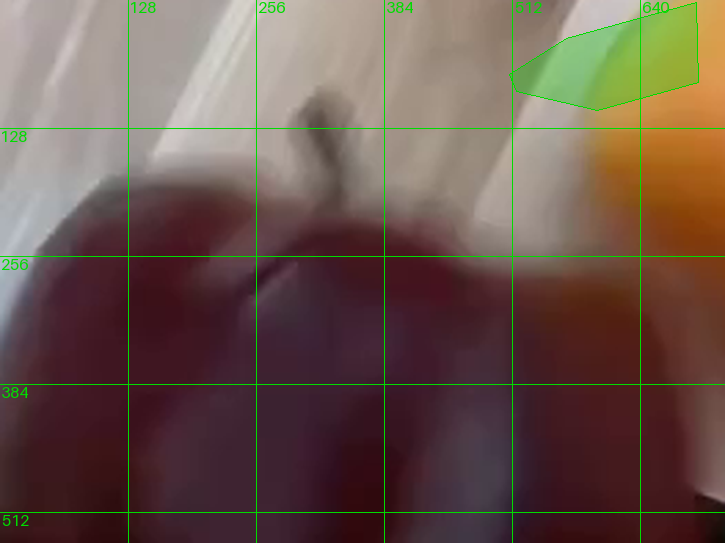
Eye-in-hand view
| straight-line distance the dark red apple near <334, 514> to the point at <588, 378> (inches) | 1.1 |
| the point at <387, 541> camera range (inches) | 2.9 |
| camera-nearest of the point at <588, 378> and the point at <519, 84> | point at <588, 378> |
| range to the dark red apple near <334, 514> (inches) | 2.9 |
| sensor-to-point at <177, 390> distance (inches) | 3.0 |
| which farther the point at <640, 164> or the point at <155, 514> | point at <640, 164> |
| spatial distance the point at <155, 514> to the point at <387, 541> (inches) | 0.8 |
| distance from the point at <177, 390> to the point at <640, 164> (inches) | 2.5 |
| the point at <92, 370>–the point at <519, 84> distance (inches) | 3.2 |
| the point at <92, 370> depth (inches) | 3.2 |
